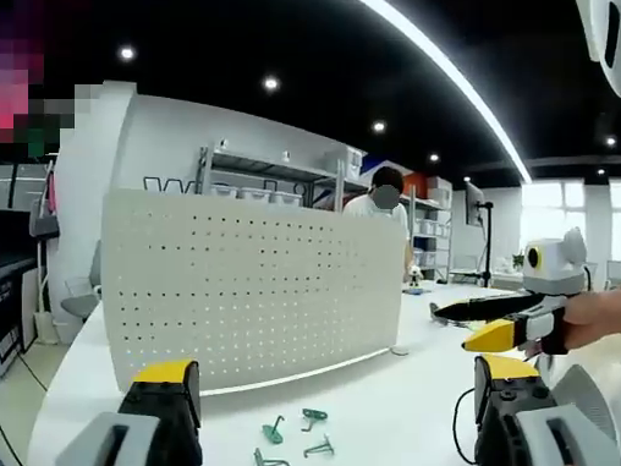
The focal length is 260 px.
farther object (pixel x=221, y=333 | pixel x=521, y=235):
pixel x=521, y=235
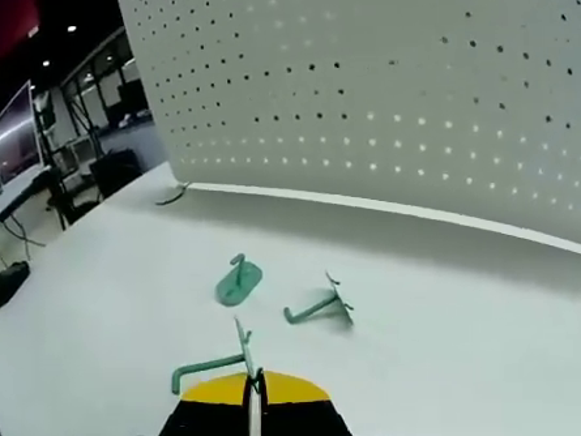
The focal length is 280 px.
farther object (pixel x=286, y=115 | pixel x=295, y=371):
pixel x=286, y=115
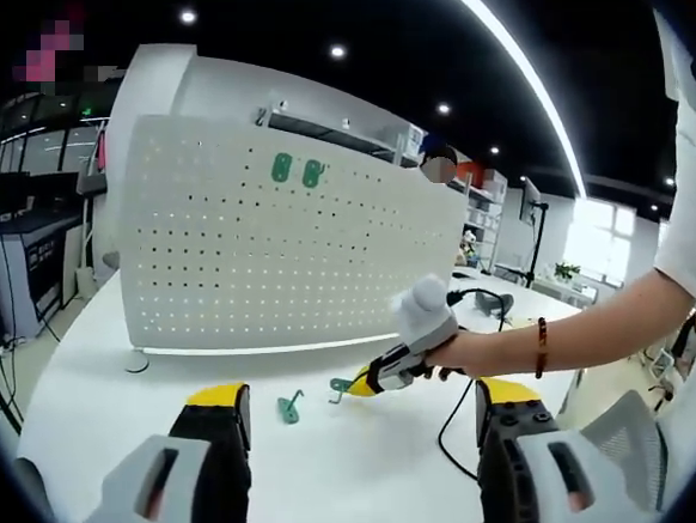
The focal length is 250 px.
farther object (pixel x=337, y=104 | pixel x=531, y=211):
pixel x=337, y=104
